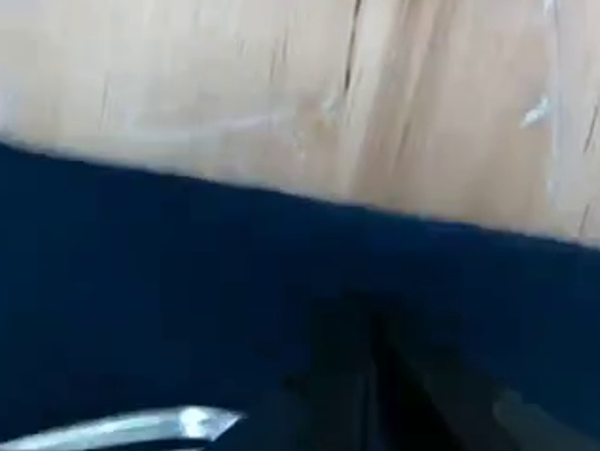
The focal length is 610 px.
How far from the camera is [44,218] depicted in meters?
0.105

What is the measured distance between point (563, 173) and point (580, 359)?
0.116 ft

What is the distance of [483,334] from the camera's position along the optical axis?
0.111 m

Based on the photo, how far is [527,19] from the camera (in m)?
0.112

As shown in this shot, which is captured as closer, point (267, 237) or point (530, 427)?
point (530, 427)

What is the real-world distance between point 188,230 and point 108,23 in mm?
37

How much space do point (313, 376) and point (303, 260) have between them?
0.112 feet

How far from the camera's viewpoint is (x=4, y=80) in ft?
0.339

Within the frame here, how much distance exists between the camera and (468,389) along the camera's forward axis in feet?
0.239

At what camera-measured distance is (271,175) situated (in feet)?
0.362

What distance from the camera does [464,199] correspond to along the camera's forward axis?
0.115 meters

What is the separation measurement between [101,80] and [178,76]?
13 mm

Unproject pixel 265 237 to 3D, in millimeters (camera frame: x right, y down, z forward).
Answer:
(-6, 2, 107)

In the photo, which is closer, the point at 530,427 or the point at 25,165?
the point at 530,427

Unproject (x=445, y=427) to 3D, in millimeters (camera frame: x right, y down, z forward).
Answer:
(16, 22, 65)

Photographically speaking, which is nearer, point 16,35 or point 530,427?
point 530,427

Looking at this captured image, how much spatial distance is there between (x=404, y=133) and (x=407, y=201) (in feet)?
0.041

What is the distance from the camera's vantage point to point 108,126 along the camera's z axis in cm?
10.6

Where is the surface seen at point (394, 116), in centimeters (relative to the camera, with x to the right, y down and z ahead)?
(1.7, -2.0, 11.1)

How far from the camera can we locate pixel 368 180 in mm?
113
